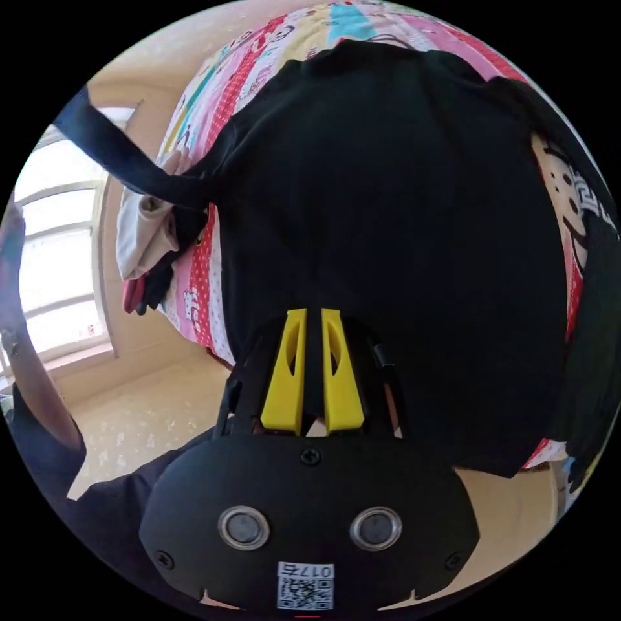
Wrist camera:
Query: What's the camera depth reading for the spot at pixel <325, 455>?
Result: Looking through the camera, the spot at pixel <325, 455> is about 0.045 metres away.
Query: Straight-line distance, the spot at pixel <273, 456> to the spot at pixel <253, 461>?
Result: The real-world distance between the spot at pixel <273, 456> and the spot at pixel <253, 461> is approximately 0.006 metres.
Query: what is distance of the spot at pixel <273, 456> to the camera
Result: The camera is separated from the spot at pixel <273, 456> by 0.044 metres.
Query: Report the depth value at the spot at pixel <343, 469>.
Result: The distance between the lens and the spot at pixel <343, 469> is 0.041 metres.
